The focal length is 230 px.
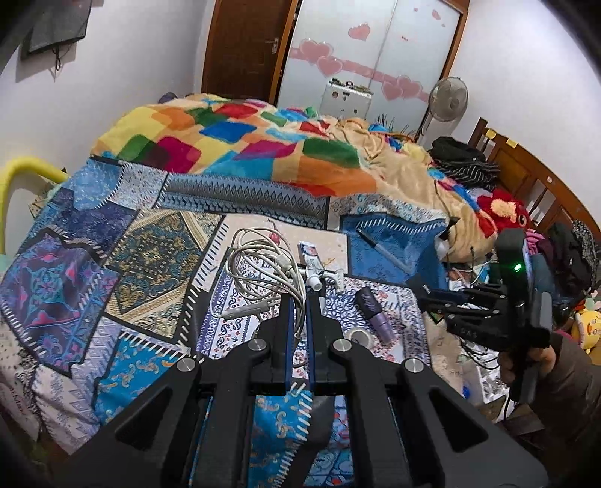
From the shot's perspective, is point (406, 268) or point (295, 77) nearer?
point (406, 268)

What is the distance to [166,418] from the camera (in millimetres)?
41

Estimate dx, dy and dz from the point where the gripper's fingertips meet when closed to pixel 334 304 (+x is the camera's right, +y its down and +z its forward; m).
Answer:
(0.047, 0.052, 0.182)

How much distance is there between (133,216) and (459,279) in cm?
80.6

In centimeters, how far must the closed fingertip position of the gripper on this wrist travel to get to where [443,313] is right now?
18.8

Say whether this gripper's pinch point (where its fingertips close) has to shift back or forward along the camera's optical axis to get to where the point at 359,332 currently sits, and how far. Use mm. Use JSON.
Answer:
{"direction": "forward", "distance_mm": 134}

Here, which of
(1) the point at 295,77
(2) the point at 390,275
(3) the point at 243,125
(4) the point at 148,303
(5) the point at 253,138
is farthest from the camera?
(1) the point at 295,77

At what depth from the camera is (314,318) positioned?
0.09 m

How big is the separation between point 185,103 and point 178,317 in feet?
2.59

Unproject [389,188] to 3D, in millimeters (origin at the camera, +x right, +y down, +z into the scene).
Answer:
(211, -129, 513)

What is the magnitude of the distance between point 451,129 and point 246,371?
2.23 m

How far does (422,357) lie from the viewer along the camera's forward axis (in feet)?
0.89

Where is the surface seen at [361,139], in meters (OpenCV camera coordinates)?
(0.271, -0.458, 0.931)

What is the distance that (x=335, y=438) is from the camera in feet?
0.61

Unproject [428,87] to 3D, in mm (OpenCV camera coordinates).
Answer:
(1230, -1496, 1601)

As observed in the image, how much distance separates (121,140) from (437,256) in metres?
0.82

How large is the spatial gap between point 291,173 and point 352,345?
433 mm

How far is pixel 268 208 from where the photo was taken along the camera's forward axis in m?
0.48

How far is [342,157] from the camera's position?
0.52m

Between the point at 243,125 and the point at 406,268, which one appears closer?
the point at 406,268

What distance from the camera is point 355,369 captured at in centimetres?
6.5

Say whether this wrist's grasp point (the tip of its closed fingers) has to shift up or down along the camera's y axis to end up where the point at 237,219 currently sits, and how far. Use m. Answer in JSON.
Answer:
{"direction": "up", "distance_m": 0.075}

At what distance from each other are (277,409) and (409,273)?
0.31 m

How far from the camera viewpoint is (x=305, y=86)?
5.468ft

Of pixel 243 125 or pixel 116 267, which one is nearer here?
pixel 116 267

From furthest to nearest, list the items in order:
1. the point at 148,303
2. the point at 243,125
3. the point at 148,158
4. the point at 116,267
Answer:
the point at 243,125 → the point at 148,158 → the point at 116,267 → the point at 148,303

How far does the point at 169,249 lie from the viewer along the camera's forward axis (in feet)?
1.05
